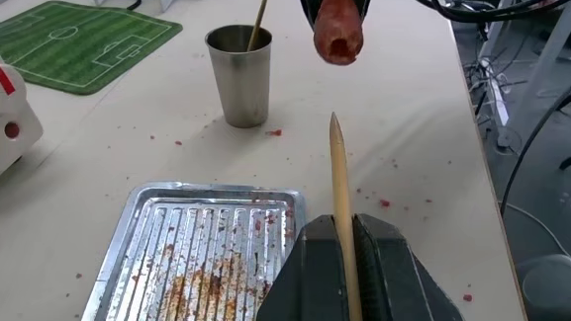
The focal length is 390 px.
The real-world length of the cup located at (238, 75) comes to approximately four inches.
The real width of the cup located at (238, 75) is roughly two inches.
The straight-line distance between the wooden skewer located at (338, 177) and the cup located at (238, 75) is ten inches.
